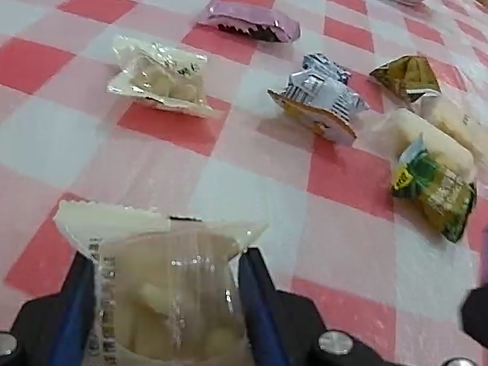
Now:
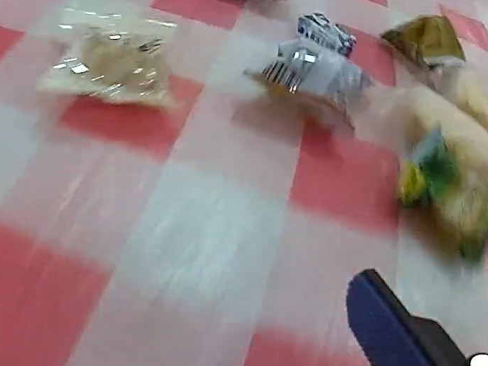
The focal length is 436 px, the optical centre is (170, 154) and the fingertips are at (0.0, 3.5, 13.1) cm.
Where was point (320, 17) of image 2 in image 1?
[321, 56]
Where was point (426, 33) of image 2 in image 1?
[407, 70]
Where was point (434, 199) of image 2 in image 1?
[421, 191]
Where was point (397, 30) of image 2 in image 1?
[384, 68]
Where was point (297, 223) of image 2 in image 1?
[315, 209]
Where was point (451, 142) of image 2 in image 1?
[432, 150]
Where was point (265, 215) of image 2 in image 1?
[290, 201]
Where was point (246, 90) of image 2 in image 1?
[266, 109]
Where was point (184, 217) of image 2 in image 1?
[227, 201]
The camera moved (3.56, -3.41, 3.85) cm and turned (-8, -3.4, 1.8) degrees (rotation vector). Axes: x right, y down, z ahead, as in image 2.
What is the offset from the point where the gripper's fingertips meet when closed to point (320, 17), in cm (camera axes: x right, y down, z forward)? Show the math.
Same point in image 1: (321, 56)
Lens distortion: too large to triangulate
Depth by eye ≈ 25.9 cm
Right of the camera ≈ 9.7 cm
Down from the camera ≈ -8.8 cm
Offset = (right, down, depth) - fingertips = (9.7, -8.8, 25.9) - (0.0, 3.5, 13.1) = (9.7, -12.3, 12.8) cm
Would closing now pinch that exact spot? no
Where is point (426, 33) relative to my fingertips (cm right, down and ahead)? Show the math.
Same point in image 1: (407, 70)
Lens distortion: too large to triangulate
Depth by eye ≈ 24.1 cm
Right of the camera ≈ 16.7 cm
Down from the camera ≈ -7.9 cm
Offset = (right, down, depth) - fingertips = (16.7, -7.9, 24.1) - (0.0, 3.5, 13.1) = (16.7, -11.4, 11.0) cm
Would closing now pinch that exact spot? no
